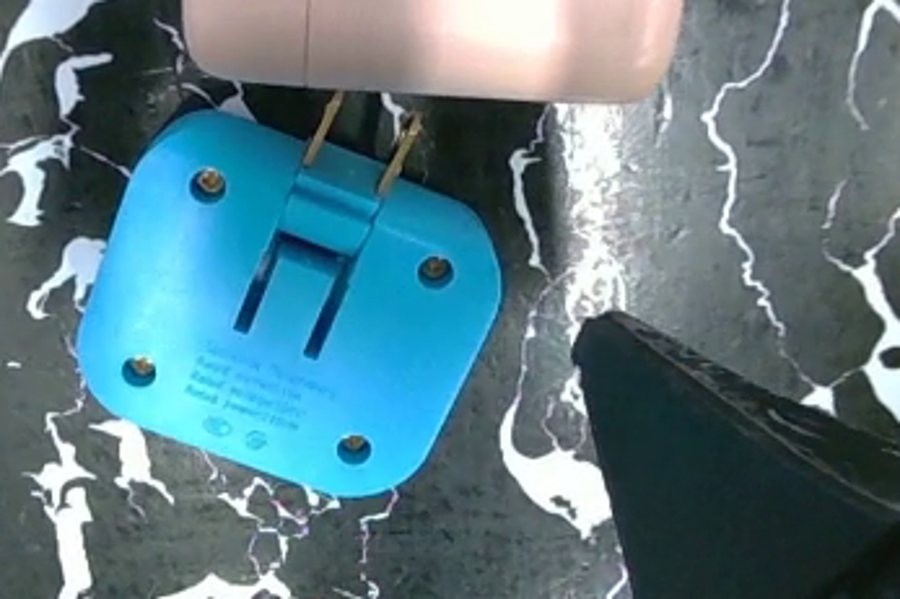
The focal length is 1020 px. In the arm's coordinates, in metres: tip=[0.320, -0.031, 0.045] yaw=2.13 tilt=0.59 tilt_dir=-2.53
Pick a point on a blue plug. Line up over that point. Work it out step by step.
Blue plug: pixel (291, 304)
Spot straight below the gripper: (297, 280)
Gap right in the picture: about -0.001 m
Gap up in the picture: about -0.004 m
Picture right, in the arm's axes = (cos(yaw), sin(yaw)) = (cos(2.13), sin(2.13)) = (-0.531, 0.848)
Picture up, in the arm's axes = (-sin(yaw), cos(yaw)) = (-0.848, -0.531)
Move = gap right * picture right + gap up * picture up = -0.001 * (-0.531, 0.848) + (-0.004) * (-0.848, -0.531) = (0.004, 0.001) m
Target = tip + move = (0.320, -0.031) + (0.004, 0.001) = (0.324, -0.030) m
Distance to move = sqrt(0.004^2 + 0.001^2) = 0.004 m
Lined up to begin with (within 0.02 m)? 0.004 < 0.02, so yes
